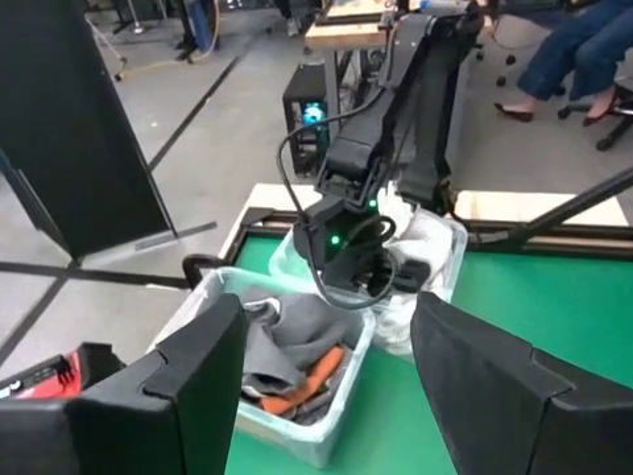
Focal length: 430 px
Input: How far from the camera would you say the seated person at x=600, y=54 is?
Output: About 80.0 in from the camera.
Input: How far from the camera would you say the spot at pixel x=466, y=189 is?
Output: About 88.9 in from the camera.
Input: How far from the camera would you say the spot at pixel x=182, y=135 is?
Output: About 117.7 in from the camera.
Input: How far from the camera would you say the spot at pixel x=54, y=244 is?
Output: About 89.3 in from the camera.
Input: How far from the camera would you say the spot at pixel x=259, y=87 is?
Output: About 134.1 in from the camera.
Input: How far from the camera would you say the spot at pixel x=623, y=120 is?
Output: About 97.5 in from the camera.
